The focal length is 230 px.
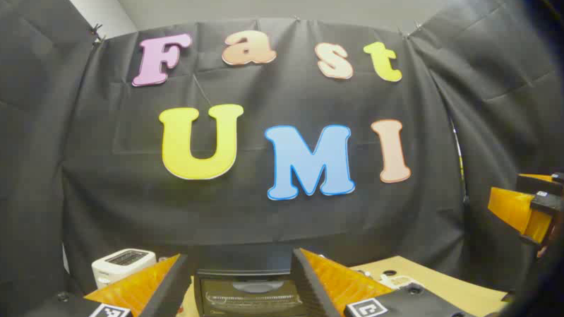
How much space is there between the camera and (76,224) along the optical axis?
64.9 centimetres

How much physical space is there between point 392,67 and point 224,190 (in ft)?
3.856

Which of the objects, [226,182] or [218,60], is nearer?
[226,182]

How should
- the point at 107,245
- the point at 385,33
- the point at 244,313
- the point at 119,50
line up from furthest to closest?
the point at 385,33
the point at 119,50
the point at 107,245
the point at 244,313

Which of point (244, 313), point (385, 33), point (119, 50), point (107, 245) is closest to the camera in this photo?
point (244, 313)

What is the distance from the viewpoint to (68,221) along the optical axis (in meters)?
0.631

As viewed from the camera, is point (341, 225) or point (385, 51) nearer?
point (341, 225)

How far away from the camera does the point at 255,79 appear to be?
954 mm

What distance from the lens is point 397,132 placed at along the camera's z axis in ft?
3.298

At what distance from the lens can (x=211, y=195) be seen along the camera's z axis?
2.682ft

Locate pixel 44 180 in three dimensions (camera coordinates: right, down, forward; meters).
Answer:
(-0.918, 0.110, 0.509)

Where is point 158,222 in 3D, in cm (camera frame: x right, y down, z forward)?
(-47.5, 29.3, 76.2)

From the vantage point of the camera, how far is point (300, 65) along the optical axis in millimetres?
996

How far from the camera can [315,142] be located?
3.053ft

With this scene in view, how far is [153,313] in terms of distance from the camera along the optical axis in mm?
62

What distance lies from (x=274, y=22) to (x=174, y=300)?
54.53 inches

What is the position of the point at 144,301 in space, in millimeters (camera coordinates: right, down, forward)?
(-59, 78, 71)

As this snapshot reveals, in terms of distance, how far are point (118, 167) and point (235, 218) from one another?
548mm

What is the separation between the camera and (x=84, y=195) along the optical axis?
26.99 inches

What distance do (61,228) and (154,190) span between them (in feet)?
1.682

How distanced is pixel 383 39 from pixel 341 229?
1263mm

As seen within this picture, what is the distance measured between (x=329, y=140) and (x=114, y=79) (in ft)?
3.725

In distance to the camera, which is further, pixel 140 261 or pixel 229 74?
pixel 229 74
